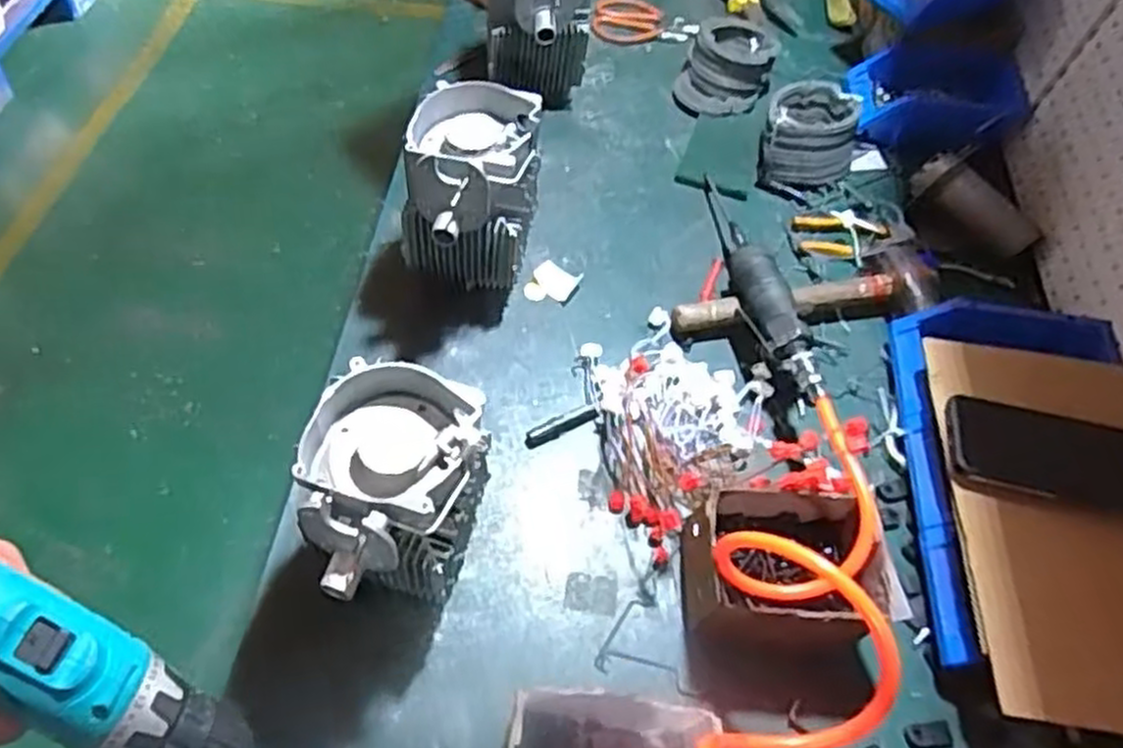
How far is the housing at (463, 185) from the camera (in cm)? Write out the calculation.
Opposite edges: (475, 81), (464, 289)
Physical size ~ 21.5 cm
Apparent size = sqrt((475 - 464)**2 + (289 - 81)**2) = 208 px
Focal length ~ 780 px
Distance = focal length * physical size / apparent size = 780 * 21.5 / 208 = 80.6 cm
